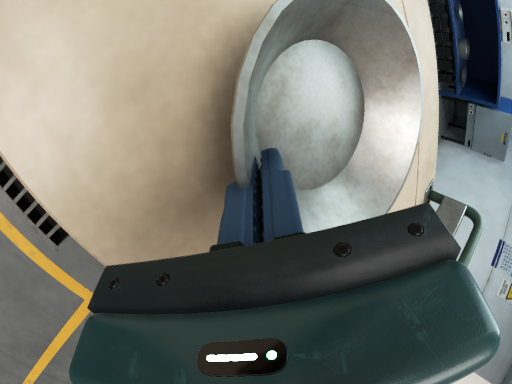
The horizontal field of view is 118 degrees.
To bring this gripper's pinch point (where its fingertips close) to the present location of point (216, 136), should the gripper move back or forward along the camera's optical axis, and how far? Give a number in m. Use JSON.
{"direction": "forward", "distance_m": 0.023}

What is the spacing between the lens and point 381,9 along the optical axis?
0.131 metres

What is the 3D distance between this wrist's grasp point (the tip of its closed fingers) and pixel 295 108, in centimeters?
5.6

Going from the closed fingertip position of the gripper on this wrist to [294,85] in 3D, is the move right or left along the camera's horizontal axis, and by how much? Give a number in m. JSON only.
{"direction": "right", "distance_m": 0.024}

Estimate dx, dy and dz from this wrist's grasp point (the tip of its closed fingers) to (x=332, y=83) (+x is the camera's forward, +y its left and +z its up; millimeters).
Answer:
(33, -59, 73)

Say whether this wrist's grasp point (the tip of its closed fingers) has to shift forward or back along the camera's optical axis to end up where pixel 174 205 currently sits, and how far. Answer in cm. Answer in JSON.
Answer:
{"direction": "forward", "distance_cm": 2.4}

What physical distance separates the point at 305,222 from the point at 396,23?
0.585 feet

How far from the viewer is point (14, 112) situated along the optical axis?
0.090 meters

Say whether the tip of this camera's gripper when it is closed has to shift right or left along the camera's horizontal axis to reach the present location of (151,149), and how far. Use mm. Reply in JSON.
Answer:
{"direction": "left", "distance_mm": 72}

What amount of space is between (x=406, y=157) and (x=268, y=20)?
0.640 feet

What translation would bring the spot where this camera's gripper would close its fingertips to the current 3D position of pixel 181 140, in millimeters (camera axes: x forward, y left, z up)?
(10, 54, 19)

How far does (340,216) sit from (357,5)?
0.561 ft

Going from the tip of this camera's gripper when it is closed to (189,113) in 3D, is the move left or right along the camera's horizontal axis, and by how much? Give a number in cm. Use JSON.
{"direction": "left", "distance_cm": 4.8}

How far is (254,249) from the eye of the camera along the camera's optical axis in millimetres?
67

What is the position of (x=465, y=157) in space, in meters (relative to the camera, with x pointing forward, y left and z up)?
(2.881, -3.276, 0.539)

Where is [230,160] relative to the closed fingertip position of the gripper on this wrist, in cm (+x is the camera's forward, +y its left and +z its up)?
(3.7, 2.3, 0.8)

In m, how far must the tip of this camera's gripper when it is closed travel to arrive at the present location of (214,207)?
0.064

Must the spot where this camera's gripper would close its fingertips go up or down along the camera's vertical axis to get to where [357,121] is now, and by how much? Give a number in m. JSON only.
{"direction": "up", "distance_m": 0.051}

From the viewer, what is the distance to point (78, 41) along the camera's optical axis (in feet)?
0.325

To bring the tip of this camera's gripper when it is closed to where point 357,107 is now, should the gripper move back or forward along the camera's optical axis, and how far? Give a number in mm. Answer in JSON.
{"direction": "forward", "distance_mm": 59}
